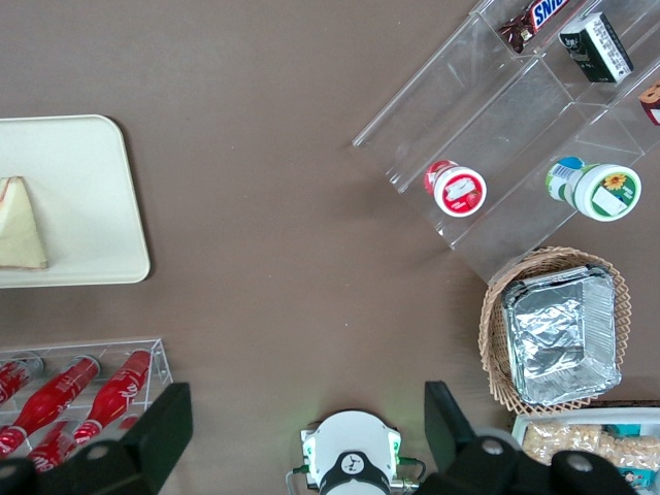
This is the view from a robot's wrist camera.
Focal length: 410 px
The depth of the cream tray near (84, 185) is 24.0 in.
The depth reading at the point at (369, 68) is 22.0 in.
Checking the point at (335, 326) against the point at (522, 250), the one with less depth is the point at (522, 250).
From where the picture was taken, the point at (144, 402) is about 28.4 in away.
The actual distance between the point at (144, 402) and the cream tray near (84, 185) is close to 15.1 in.
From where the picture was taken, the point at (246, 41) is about 21.5 in away.
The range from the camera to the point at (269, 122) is 22.8 in.
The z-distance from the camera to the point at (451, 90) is 22.3 in.
